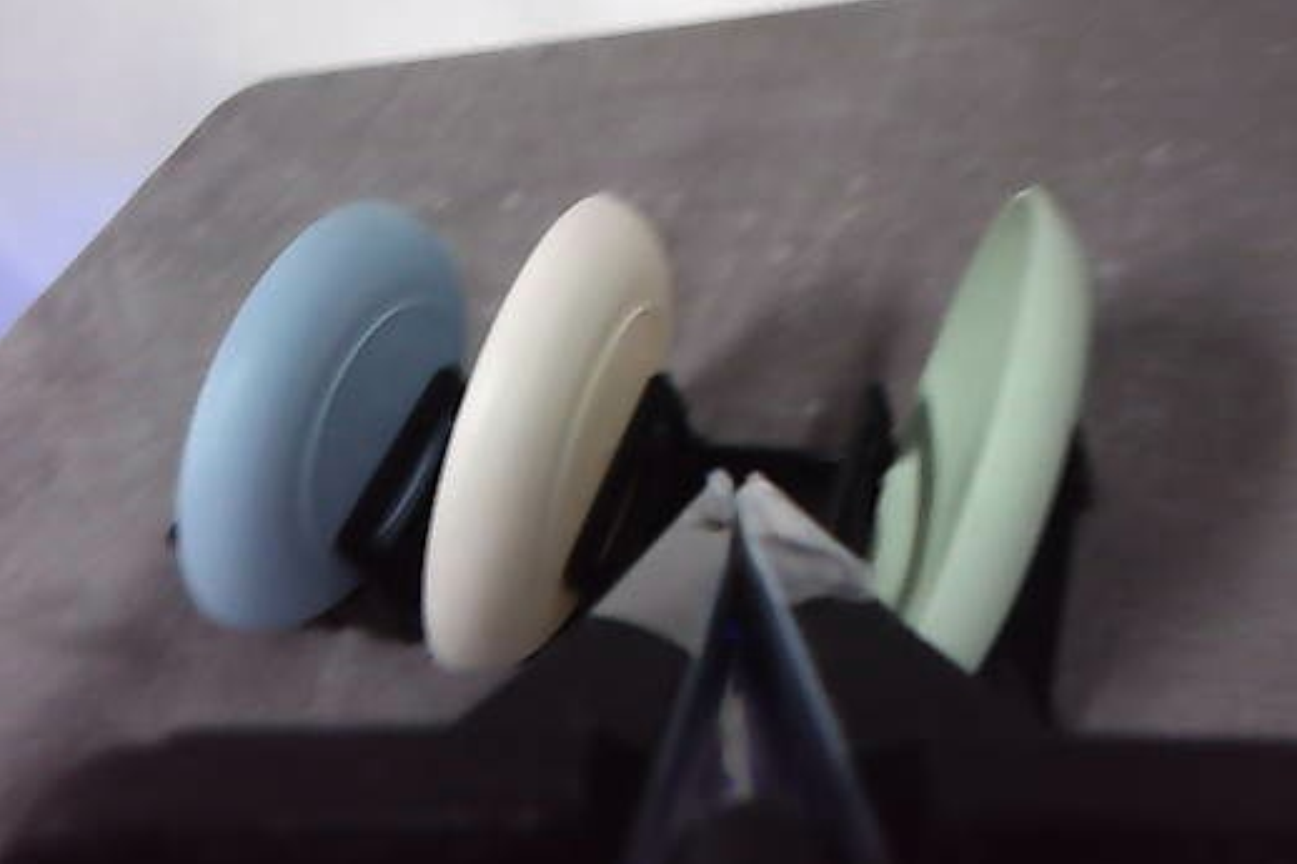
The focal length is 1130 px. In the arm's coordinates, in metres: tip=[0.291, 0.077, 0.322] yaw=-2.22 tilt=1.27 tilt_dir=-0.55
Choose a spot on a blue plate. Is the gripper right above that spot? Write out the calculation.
Blue plate: pixel (349, 324)
Going straight down, the gripper lands: below the picture
Offset right in the picture ≈ -0.210 m
Offset up in the picture ≈ 0.265 m
Picture right, in the arm's axes = (cos(yaw), sin(yaw)) = (cos(-2.22), sin(-2.22)) = (-0.605, -0.797)
Picture up, in the arm's axes = (-sin(yaw), cos(yaw)) = (0.797, -0.605)
Move = offset right × picture right + offset up × picture up = -0.210 × (-0.605, -0.797) + 0.265 × (0.797, -0.605) = (0.338, 0.007) m
Goal = tip + move = (0.291, 0.077) + (0.338, 0.007) = (0.629, 0.084) m
Distance to move = √(0.338² + 0.007²) = 0.338 m
Lined up (within 0.02 m)? 0.338 ≥ 0.02, so no
